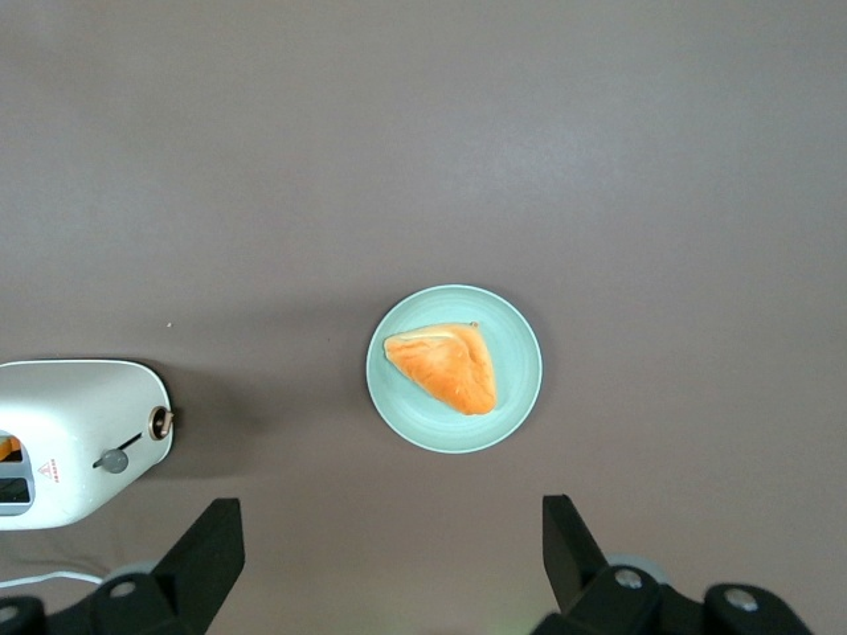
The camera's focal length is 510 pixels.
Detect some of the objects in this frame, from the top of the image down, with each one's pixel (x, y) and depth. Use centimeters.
bread slice: [453, 363], 56.2 cm
light blue plate: [418, 418], 60.6 cm
white toaster: [74, 434], 47.0 cm

